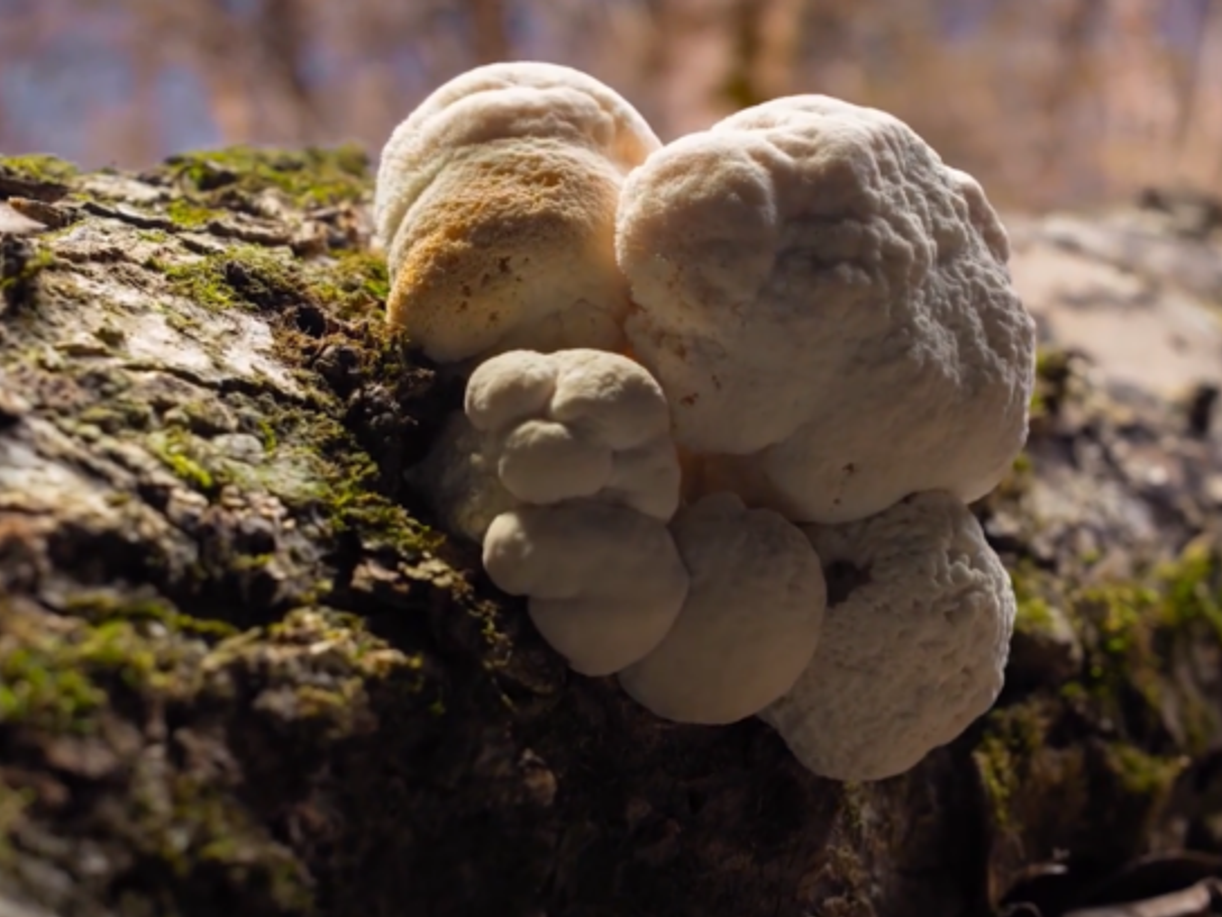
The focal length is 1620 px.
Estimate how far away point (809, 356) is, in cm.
18.0
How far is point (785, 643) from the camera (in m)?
0.18
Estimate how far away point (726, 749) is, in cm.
19.3
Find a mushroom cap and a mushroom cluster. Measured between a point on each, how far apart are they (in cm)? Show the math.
Mushroom cap: at (827, 309), depth ≈ 17.8 cm
Mushroom cluster: at (722, 401), depth ≈ 18.0 cm
Gap across the image ≈ 1.5 cm
Depth gap = 18.0 - 17.8 = 0.2 cm
Straight-line distance = √(gap across the image² + depth gap²) = √(1.5² + 0.2²) = 1.5 cm
